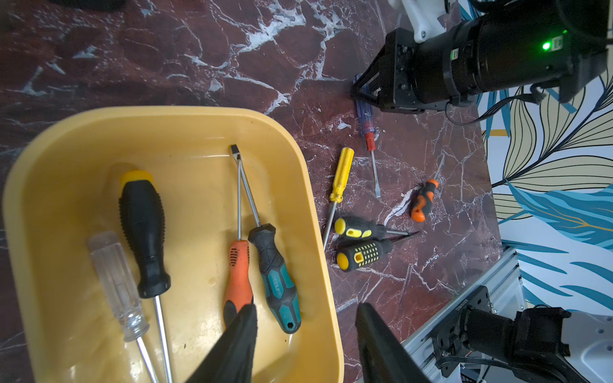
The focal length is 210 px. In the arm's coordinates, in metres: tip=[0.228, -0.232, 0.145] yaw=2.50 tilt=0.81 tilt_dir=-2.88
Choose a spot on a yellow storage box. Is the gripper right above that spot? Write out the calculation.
Yellow storage box: pixel (200, 112)
Where the gripper would land: (237, 268)
Gap right in the picture ≈ -0.041 m
Gap up in the picture ≈ 0.105 m
Picture right, in the arm's axes = (cos(yaw), sin(yaw)) = (cos(2.50), sin(2.50)) = (-0.801, 0.598)
Picture up, in the arm's axes = (-sin(yaw), cos(yaw)) = (-0.598, -0.801)
Move = gap right · picture right + gap up · picture up = -0.041 · (-0.801, 0.598) + 0.105 · (-0.598, -0.801) = (-0.030, -0.109) m
New position = tip + move = (0.228, -0.232) + (-0.030, -0.109) = (0.198, -0.341) m
Distance to move = √((-0.030)² + (-0.109)²) = 0.113 m
Lined up (within 0.02 m)? 0.113 ≥ 0.02, so no
